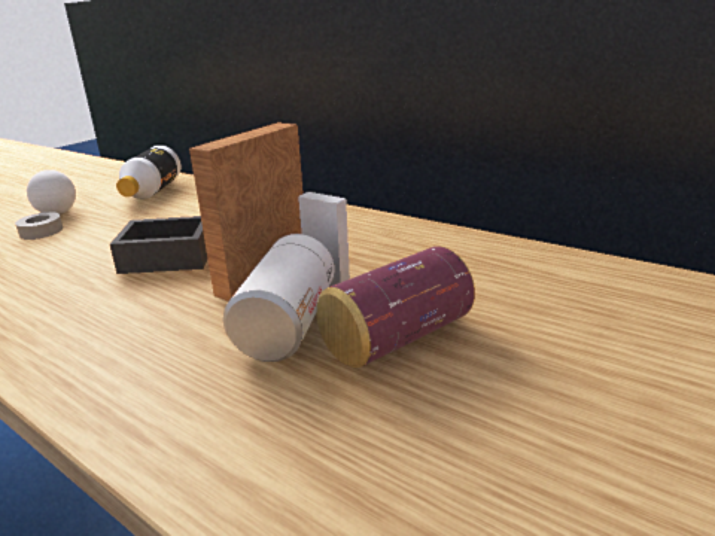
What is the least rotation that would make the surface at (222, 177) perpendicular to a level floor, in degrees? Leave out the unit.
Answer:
0
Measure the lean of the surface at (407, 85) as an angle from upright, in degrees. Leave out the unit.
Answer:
0
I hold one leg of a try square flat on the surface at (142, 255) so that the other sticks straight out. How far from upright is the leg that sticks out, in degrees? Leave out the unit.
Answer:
90
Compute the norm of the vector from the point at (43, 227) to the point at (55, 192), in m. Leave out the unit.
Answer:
0.074
